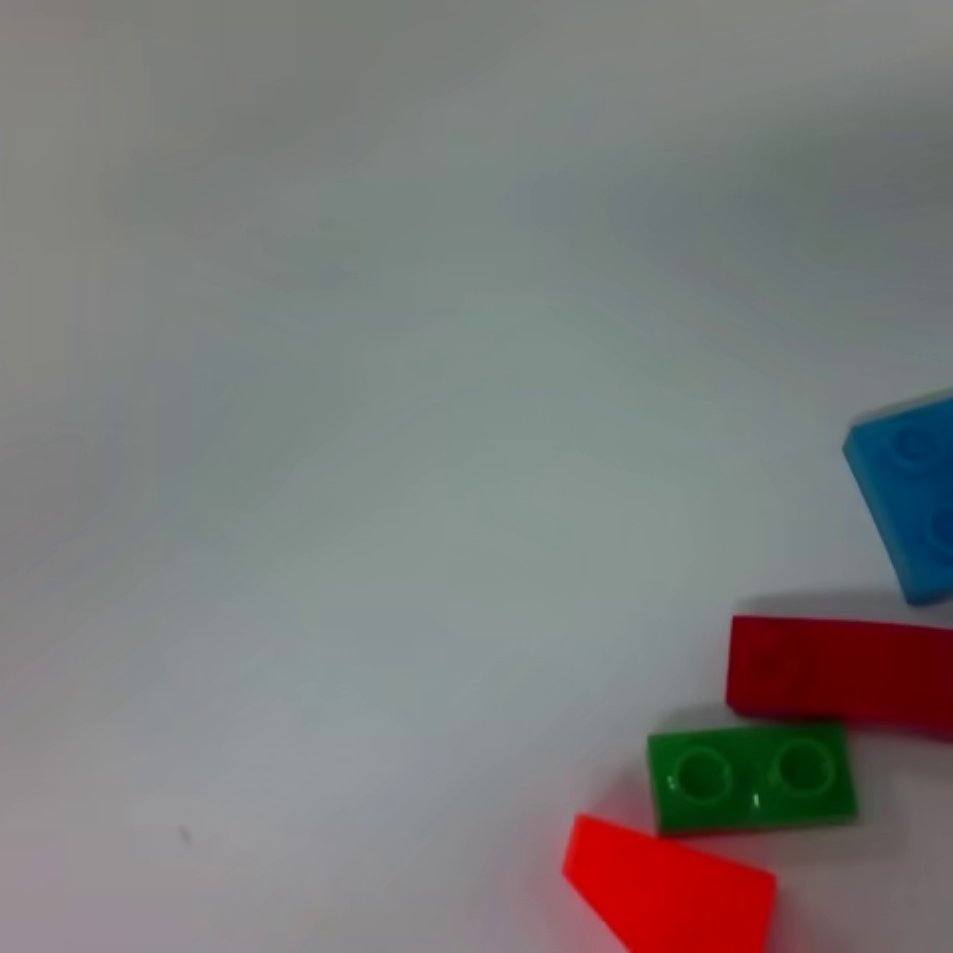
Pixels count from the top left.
The green block located at column 761, row 775 narrower than 3 centimeters? -> Yes
Keeping the camera still, which direction would the green block located at column 761, row 775 have to move to be centred left-to-right in the image? Answer left or right. -> Left
